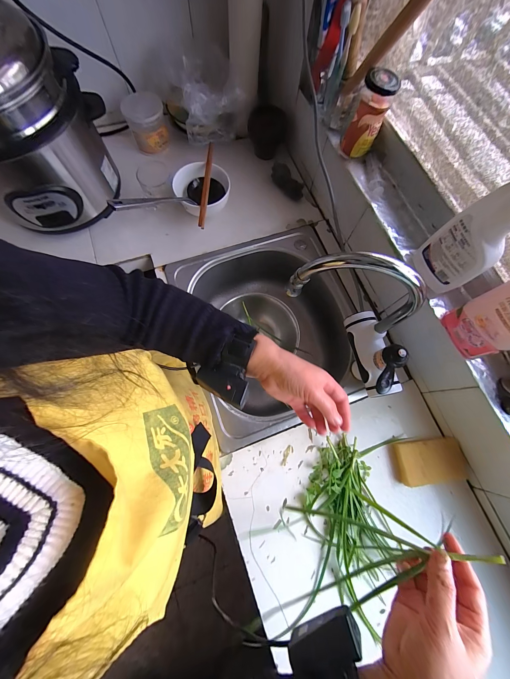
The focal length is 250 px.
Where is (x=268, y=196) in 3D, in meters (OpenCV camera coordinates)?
(0.037, -0.398, 0.697)

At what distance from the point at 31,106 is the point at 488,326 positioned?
2.761 feet

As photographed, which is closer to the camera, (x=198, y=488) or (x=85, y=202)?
(x=198, y=488)

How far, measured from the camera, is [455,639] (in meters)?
0.213

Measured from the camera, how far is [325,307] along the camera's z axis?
706 millimetres

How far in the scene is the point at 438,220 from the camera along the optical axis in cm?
49.0

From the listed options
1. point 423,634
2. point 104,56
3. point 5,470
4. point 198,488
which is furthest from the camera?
point 104,56

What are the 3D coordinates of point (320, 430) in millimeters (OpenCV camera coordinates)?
(93, 130, 359)

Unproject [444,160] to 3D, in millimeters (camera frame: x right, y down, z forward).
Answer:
(334, -316, 441)

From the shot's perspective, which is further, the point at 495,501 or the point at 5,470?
the point at 495,501

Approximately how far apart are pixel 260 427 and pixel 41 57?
0.756 metres

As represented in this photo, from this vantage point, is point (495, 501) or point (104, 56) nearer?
point (495, 501)

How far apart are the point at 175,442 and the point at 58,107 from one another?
2.035ft

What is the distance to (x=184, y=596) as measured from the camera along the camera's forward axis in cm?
110.2

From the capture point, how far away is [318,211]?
68.6 cm

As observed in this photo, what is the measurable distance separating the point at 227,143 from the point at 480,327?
2.388 feet

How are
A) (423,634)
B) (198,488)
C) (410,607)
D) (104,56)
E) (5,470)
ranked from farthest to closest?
(104,56) → (198,488) → (410,607) → (423,634) → (5,470)

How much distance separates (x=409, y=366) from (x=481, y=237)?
12.10 inches

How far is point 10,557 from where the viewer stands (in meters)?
0.135

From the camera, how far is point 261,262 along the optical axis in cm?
68.8

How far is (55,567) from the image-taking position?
0.501 feet

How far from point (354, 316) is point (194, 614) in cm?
147.8

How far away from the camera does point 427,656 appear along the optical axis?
8.30 inches
